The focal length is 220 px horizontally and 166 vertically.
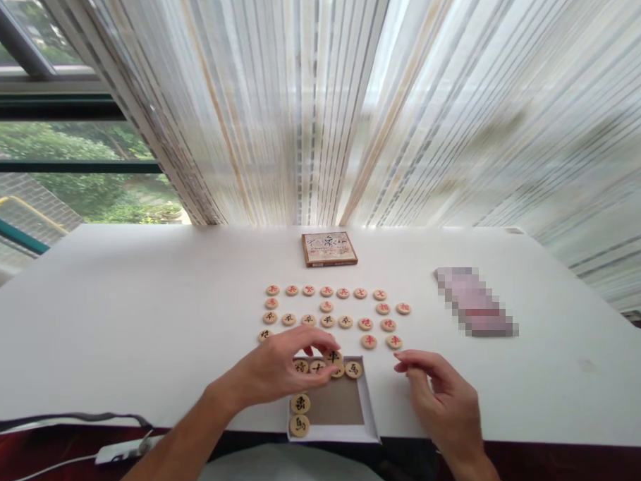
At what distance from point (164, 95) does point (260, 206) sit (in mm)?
303

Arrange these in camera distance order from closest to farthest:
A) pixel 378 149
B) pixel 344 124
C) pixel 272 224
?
pixel 344 124 < pixel 378 149 < pixel 272 224

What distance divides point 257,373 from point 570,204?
0.766m

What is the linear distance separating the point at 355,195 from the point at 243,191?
0.254 metres

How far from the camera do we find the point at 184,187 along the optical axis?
1.516 ft

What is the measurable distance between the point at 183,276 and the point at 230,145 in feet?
1.214

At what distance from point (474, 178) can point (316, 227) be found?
37.8 centimetres

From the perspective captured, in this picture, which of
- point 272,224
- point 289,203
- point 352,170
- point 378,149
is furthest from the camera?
point 272,224

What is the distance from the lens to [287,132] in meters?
0.383

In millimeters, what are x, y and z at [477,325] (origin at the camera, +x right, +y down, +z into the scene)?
(275, 199, 422)

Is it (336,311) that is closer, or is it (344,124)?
(344,124)

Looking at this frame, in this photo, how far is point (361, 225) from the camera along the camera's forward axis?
0.630 metres

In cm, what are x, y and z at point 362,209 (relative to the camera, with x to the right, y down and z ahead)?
(10.4, -10.6, 57.8)

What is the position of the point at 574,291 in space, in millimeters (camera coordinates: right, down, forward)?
(467, 126, 459)

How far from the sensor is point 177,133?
34.3 centimetres

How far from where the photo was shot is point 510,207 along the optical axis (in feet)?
2.014

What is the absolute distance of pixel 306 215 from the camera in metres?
0.601

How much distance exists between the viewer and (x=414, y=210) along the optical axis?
58.7 centimetres

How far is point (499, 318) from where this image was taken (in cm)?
42.5

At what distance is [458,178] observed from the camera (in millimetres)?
518

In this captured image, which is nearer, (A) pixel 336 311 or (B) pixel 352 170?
(A) pixel 336 311

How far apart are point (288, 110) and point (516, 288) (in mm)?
589

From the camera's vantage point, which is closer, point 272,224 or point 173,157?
point 173,157
